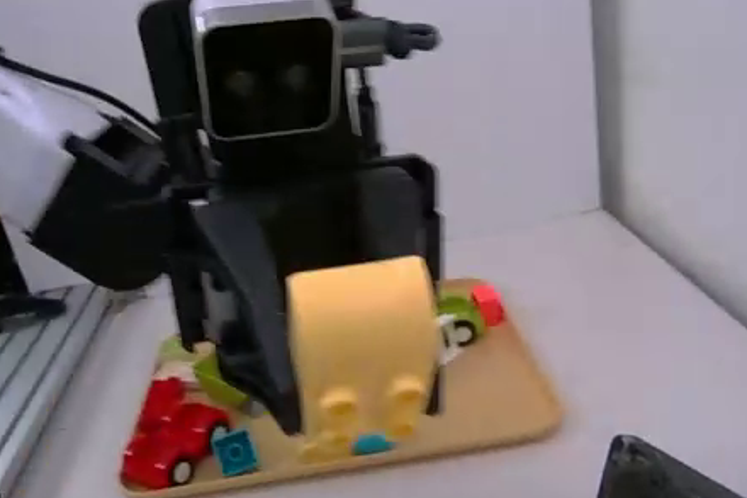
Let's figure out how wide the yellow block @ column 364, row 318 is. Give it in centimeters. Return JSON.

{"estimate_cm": 3.2}

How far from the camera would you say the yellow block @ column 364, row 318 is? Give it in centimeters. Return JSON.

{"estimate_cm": 14.9}

